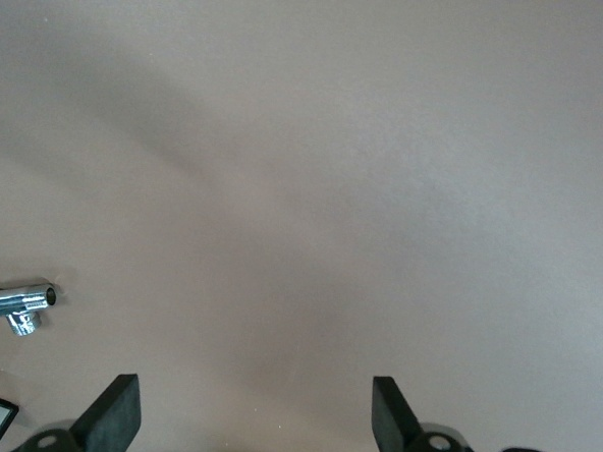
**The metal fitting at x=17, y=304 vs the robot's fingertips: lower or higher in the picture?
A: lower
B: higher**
B

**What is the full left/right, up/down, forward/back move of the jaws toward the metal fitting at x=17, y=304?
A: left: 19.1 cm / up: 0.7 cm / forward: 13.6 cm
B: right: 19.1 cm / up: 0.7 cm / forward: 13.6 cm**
A

